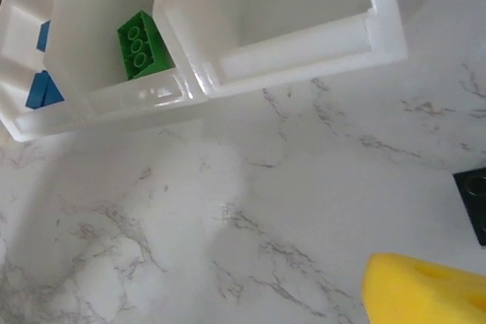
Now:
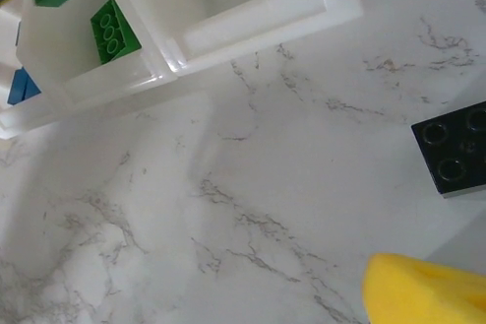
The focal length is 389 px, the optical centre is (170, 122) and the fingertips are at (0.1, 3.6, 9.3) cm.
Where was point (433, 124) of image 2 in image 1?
[477, 176]
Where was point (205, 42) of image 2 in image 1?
[242, 69]
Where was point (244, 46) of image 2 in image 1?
[282, 76]
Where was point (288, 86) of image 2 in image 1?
[321, 118]
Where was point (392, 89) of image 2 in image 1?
[430, 132]
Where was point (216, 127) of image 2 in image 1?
[244, 152]
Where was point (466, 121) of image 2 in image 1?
out of view
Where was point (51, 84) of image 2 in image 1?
[75, 92]
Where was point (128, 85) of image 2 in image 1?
[156, 102]
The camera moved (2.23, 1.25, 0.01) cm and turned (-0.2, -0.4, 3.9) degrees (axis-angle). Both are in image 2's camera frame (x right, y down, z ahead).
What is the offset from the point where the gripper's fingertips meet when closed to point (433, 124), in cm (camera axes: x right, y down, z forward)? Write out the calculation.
Same point in image 1: (477, 176)
Lens distortion: small
Without the rotation = (477, 176) rotated by (0.2, 0.4, -3.9) degrees = (484, 154)
Parallax in x = 484 - 433 = 51 px
Pixels from centre = 484 - 170 = 314 px
Depth = (focal length * move right - pixels from centre * move ahead) / parallax = (389 * 2.23 - 314 * 0.01) / 51 = (867.47 - 3.14) / 51 = 864.33 / 51 = 16.9 cm
Right of the camera: about 11.6 cm
Down from the camera: about 0.1 cm
Offset = (right, down, depth) - fingertips = (11.6, 0.1, 16.9) - (0.1, 3.6, 9.3) = (11.5, -3.5, 7.6) cm
Is that point where the fingertips would close? no
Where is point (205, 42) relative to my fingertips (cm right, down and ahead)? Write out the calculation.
Same point in image 1: (242, 69)
Lens distortion: small
Without the rotation = (242, 69) rotated by (0.2, 0.4, -3.9) degrees = (241, 63)
Parallax in x = 241 - 205 = 36 px
Pixels from centre = 241 - 170 = 71 px
Depth = (focal length * move right - pixels from centre * move ahead) / parallax = (389 * 2.23 - 71 * 0.01) / 36 = (867.47 - 0.71) / 36 = 866.76 / 36 = 24.1 cm
Right of the camera = (x - centre x) * depth / focal length = (205 - 170) * 24.1 / 389 = 2.2 cm
Down from the camera = (y - centre y) * depth / focal length = (42 - 122) * 24.1 / 389 = -5.0 cm
Offset = (right, down, depth) - fingertips = (2.2, -5.0, 24.1) - (0.1, 3.6, 9.3) = (2.1, -8.6, 14.8) cm
Is that point where the fingertips would close? no
